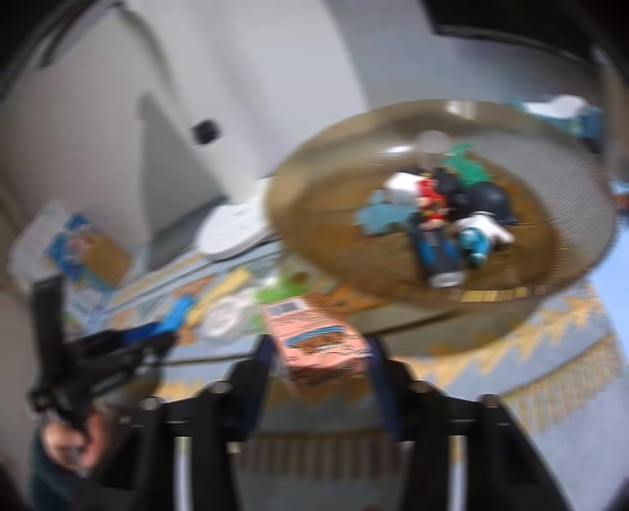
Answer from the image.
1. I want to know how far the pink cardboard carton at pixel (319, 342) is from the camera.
~109 millimeters.
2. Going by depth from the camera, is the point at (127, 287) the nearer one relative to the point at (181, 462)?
Nope.
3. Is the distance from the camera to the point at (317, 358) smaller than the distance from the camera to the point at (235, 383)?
Nope.
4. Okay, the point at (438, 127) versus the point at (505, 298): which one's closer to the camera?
The point at (505, 298).
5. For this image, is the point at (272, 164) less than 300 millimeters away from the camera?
Nope.
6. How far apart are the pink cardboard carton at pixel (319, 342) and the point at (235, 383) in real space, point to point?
~44 millimeters.
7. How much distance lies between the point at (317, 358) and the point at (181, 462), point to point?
~158 millimeters.
